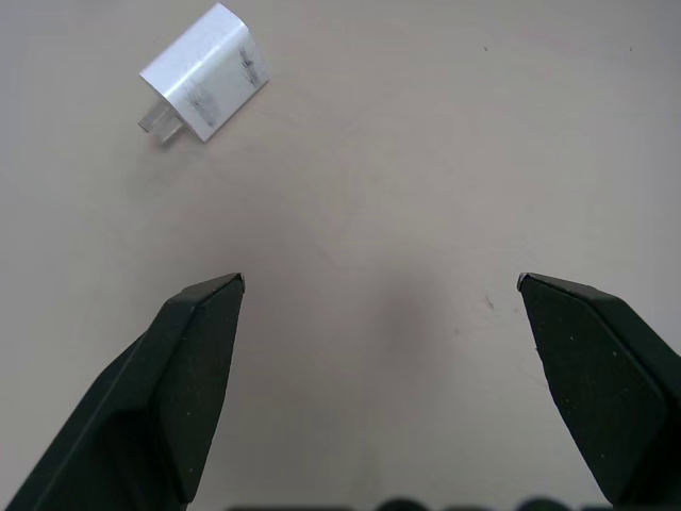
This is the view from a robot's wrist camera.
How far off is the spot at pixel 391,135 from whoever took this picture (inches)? 7.0
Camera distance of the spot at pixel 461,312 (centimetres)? 15.0
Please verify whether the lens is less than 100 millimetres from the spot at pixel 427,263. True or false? false
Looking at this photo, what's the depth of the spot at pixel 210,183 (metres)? 0.183
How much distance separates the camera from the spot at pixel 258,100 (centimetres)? 19.0
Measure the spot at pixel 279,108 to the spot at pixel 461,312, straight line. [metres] 0.118
